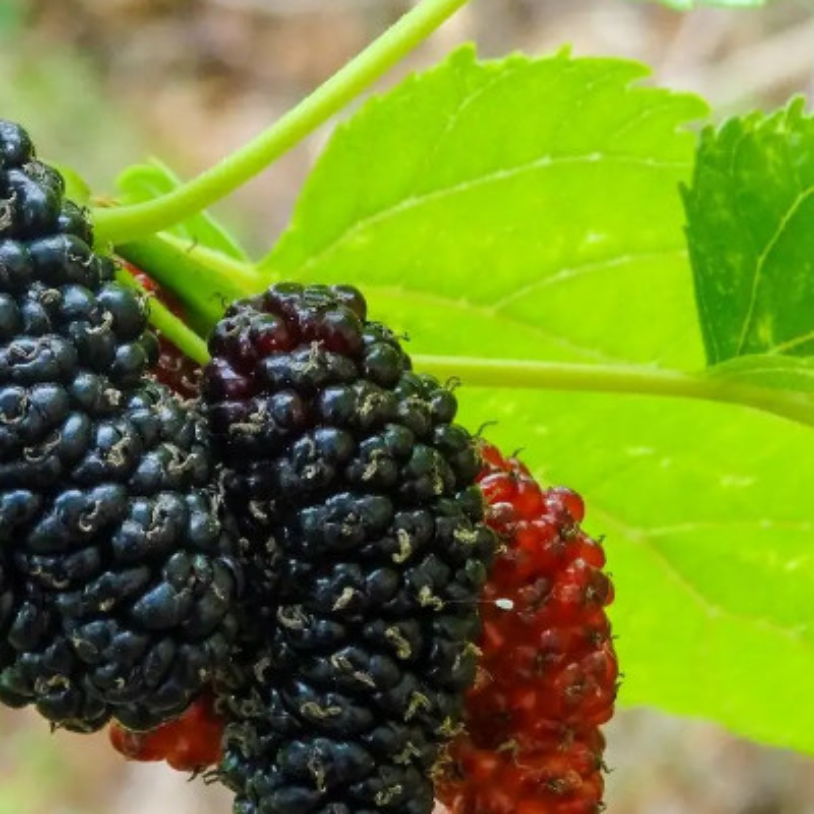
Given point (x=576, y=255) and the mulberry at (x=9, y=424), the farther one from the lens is point (x=576, y=255).
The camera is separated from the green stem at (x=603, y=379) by 11 centimetres.
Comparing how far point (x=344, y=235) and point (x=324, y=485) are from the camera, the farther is point (x=344, y=235).
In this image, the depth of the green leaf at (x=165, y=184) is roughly 12 centimetres.
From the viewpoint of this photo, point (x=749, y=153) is 11 centimetres away.
